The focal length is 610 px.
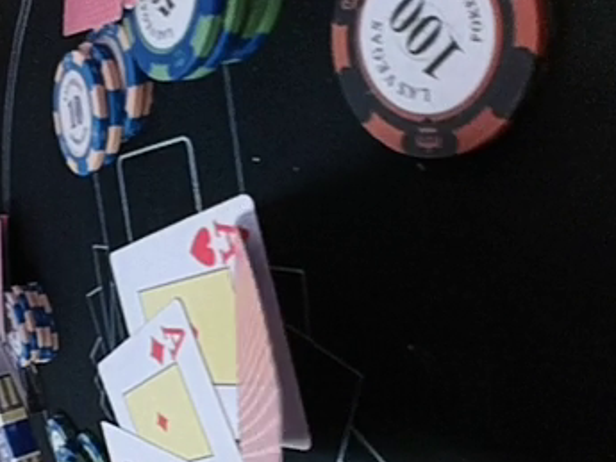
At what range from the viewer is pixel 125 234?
19.6 centimetres

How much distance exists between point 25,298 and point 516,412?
24.3 cm

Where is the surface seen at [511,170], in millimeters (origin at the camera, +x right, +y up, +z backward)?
(31, 10, -91)

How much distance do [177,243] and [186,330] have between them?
1.02 inches

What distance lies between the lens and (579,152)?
83mm

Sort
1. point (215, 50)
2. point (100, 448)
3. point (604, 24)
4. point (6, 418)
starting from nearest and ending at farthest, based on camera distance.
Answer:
1. point (604, 24)
2. point (215, 50)
3. point (100, 448)
4. point (6, 418)

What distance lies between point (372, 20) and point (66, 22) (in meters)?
0.14

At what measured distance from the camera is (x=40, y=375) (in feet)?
1.04

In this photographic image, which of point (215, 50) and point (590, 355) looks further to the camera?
point (215, 50)

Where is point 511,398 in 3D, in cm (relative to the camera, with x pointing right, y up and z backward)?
(3.5, -2.8, -9.7)

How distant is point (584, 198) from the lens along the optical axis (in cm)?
8.3

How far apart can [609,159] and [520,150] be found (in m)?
0.01

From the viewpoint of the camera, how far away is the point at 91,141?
0.569ft

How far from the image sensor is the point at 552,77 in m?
0.08

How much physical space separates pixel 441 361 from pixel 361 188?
0.04 m

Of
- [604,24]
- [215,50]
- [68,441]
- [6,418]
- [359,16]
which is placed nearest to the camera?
[604,24]

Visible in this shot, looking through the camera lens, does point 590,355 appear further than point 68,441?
No

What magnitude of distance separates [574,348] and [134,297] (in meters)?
0.15

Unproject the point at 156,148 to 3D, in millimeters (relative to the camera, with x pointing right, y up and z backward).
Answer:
(-43, 24, -171)

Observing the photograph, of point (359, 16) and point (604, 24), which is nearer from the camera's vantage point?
point (604, 24)

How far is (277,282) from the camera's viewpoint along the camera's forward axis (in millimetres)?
139

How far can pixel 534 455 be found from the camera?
94mm

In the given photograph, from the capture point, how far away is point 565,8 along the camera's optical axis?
80 mm
